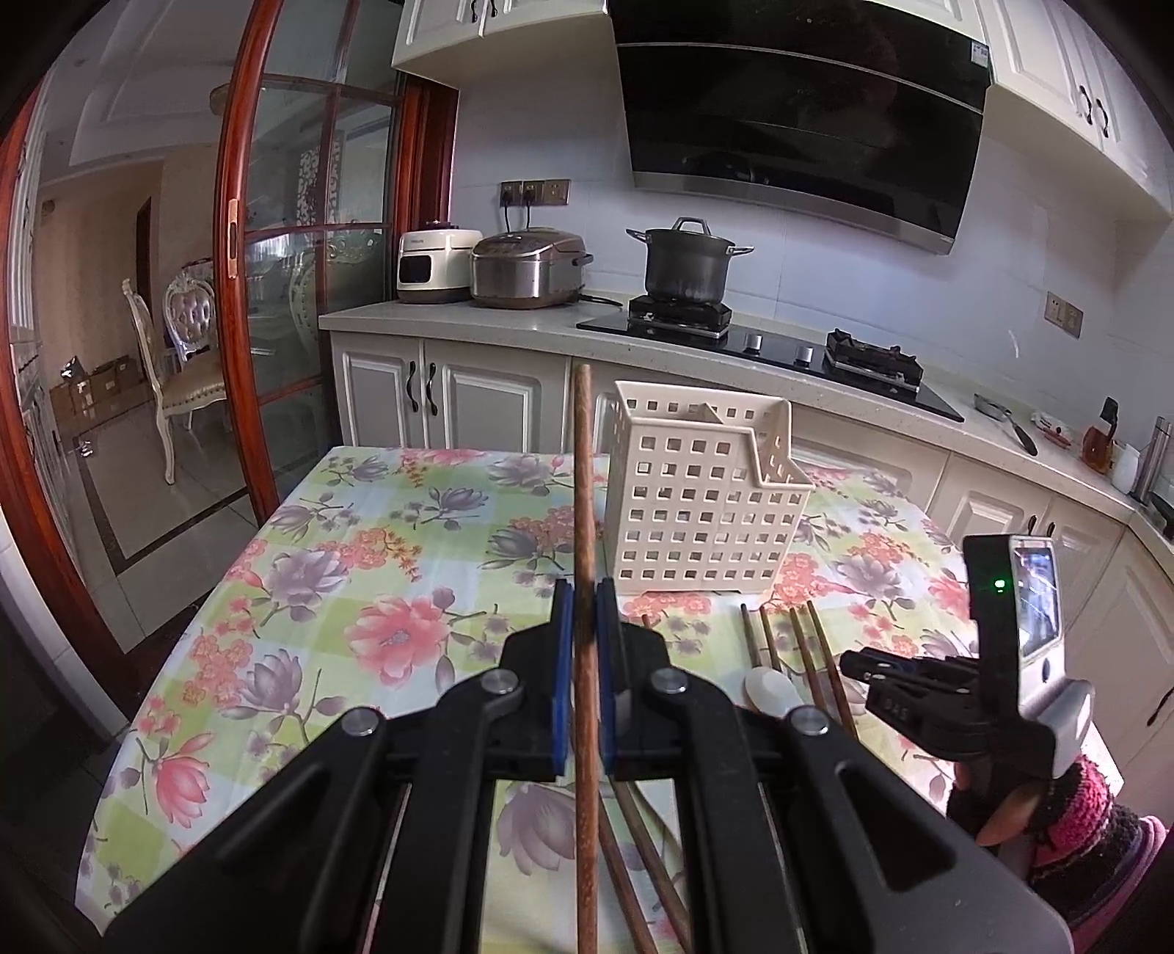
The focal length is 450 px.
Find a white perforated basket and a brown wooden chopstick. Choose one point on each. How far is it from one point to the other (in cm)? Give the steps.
White perforated basket: at (701, 503), depth ~ 30.9 cm
Brown wooden chopstick: at (584, 477), depth ~ 16.2 cm
Gap across the image ~ 8.3 cm
Depth gap = 30.9 - 16.2 = 14.7 cm
Distance = sqrt(gap across the image**2 + depth gap**2) = sqrt(8.3**2 + 14.7**2) = 16.9 cm
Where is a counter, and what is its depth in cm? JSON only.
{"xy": [514, 323], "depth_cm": 91.4}
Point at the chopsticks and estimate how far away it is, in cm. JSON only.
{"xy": [804, 646], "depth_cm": 30.2}
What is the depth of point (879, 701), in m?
0.173
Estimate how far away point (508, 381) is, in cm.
93.5
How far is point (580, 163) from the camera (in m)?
1.172
